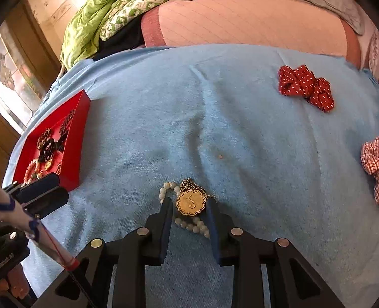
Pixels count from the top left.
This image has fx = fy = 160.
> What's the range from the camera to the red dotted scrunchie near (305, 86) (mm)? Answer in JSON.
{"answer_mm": 144}
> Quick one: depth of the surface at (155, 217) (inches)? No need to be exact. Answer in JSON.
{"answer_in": 4}
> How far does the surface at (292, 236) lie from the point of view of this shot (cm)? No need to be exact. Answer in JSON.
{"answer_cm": 9}
